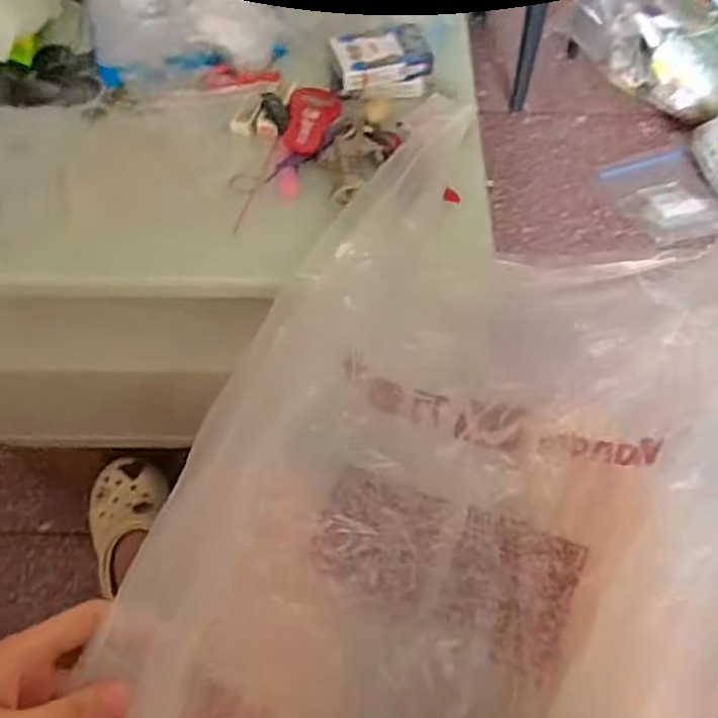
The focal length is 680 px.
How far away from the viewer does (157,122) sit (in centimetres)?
60.4

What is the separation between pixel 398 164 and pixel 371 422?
0.232 meters

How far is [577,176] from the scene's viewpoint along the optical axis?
137.6cm

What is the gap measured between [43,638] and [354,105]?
19.88 inches

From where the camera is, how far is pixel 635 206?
130.5cm

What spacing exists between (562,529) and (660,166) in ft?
3.904

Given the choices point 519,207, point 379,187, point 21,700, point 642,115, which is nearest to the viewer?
point 21,700

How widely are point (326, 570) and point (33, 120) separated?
20.13 inches

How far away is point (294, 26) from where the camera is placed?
26.35 inches

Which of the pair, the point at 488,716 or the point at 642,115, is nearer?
the point at 488,716

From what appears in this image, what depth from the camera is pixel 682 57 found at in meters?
1.334

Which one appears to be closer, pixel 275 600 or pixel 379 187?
pixel 275 600

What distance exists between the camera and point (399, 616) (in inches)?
14.54

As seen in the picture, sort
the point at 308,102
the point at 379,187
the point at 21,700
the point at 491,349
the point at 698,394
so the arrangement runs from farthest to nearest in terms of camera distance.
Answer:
the point at 308,102, the point at 379,187, the point at 491,349, the point at 698,394, the point at 21,700

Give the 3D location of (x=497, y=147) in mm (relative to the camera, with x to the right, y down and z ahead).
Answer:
(289, -444, 1415)

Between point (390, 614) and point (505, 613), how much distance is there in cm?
6.4

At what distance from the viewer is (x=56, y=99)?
25.85 inches

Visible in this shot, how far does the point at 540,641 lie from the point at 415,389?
16.8 centimetres

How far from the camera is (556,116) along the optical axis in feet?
4.823

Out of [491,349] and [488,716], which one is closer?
[488,716]

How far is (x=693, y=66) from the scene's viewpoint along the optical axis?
1.331 m

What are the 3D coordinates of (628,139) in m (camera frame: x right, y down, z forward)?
(0.566, -0.462, 1.420)

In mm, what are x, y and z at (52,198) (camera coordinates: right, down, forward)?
(-254, -133, 560)
